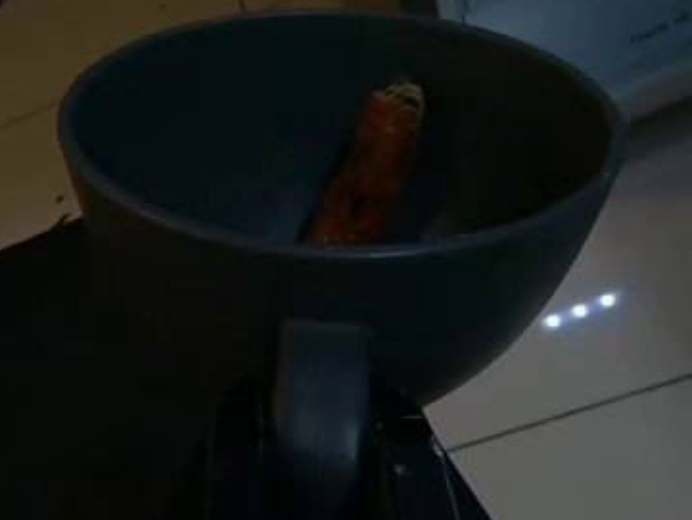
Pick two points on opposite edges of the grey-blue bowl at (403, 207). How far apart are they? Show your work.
Actual size ≈ 7.5 cm
Endpoints: (70, 166), (590, 230)
Size in the image = √((590 - 70)² + (230 - 166)²) = 524 px
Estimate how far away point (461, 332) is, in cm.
10.6
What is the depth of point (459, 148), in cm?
16.6
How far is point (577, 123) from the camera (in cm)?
13.7
